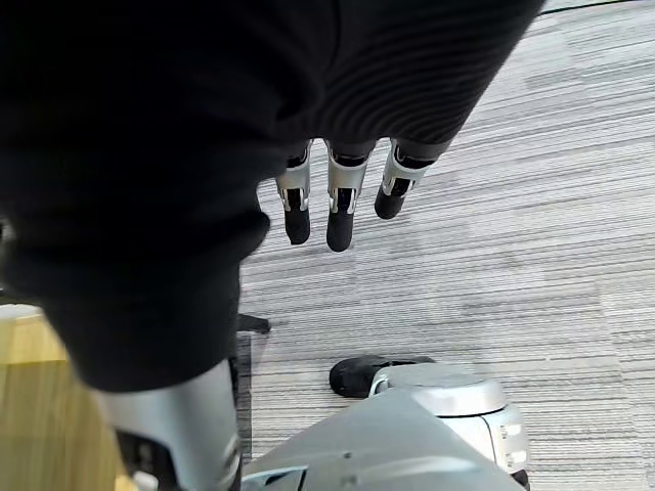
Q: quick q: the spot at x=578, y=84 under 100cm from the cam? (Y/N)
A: Y
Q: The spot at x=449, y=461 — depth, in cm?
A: 9.3cm
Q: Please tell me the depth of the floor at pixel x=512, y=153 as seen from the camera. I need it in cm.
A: 51.9cm
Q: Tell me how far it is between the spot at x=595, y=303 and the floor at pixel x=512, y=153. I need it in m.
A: 0.266m
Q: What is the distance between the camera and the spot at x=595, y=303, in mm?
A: 440mm
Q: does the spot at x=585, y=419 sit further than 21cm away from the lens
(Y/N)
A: Y
